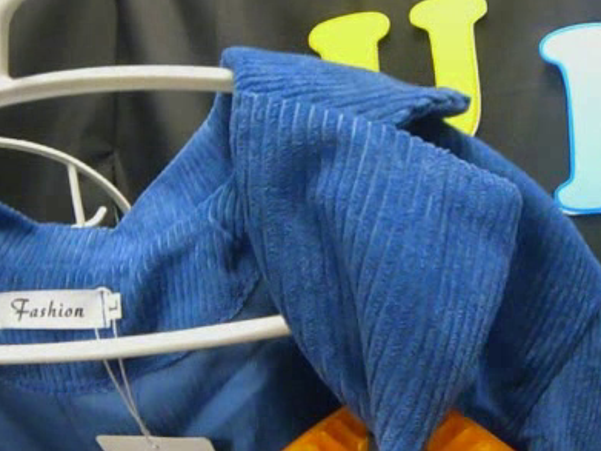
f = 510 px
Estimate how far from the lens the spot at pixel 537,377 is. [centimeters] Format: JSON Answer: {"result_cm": 17.2}
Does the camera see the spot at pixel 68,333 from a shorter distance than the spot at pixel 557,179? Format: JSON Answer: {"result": true}
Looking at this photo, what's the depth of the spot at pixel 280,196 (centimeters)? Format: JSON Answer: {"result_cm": 13.7}
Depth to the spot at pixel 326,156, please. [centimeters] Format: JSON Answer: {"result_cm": 13.1}
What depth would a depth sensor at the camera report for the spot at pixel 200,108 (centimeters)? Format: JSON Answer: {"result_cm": 98.0}
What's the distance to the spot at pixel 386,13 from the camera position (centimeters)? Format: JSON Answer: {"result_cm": 81.3}
